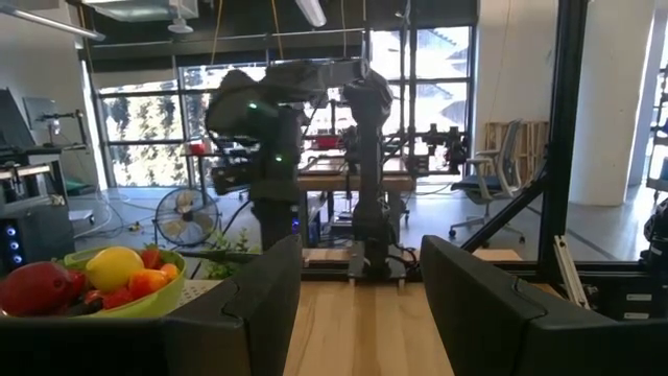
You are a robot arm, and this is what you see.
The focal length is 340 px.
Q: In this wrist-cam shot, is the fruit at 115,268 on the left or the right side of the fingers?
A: left
